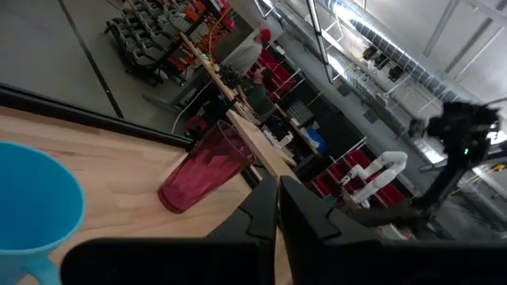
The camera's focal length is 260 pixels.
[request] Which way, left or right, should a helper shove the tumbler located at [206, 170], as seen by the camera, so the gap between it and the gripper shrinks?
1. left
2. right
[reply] 2
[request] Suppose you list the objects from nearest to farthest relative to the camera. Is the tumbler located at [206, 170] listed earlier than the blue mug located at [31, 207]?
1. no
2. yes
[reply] 1
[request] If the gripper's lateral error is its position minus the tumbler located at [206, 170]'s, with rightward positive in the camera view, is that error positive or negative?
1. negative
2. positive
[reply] 2
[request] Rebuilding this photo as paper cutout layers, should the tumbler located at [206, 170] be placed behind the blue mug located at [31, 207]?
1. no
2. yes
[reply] 2
